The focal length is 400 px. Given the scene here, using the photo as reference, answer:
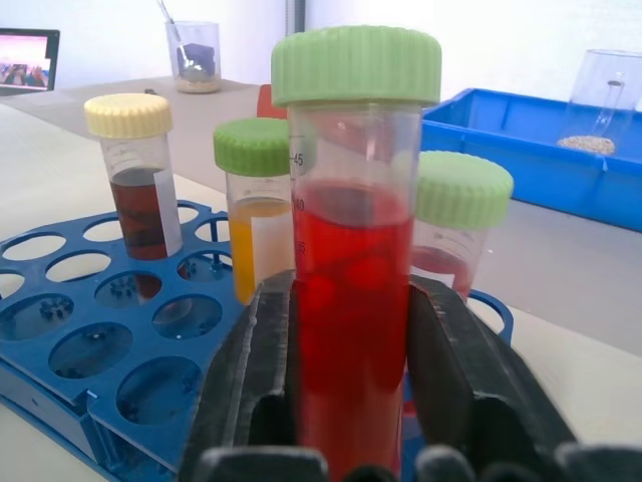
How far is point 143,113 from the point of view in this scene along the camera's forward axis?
0.162 metres

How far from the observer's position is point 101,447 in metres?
0.140

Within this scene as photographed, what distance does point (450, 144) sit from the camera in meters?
0.381

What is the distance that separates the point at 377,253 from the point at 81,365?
5.51 inches

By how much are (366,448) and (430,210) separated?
2.52 inches

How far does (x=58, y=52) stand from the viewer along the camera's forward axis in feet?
2.904

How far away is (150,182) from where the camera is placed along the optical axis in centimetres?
17.5

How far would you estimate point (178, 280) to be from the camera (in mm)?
184

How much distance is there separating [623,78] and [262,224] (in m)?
0.444

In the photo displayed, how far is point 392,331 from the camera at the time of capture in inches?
3.27

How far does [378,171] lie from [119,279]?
0.158 m

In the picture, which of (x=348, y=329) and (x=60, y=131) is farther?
(x=60, y=131)

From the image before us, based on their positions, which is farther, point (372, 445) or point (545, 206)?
point (545, 206)

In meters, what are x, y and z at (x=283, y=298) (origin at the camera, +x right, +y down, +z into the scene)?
(-0.007, 0.012, 0.078)

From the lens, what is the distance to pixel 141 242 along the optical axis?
189 mm

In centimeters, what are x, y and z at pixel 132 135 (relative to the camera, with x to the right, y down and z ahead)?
(-7.5, -4.3, 16.2)

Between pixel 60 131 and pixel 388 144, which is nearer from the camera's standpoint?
pixel 388 144

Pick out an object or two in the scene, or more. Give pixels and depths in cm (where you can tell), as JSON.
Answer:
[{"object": "rack", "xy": [90, 342], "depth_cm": 16.4}, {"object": "tray", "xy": [522, 152]}]
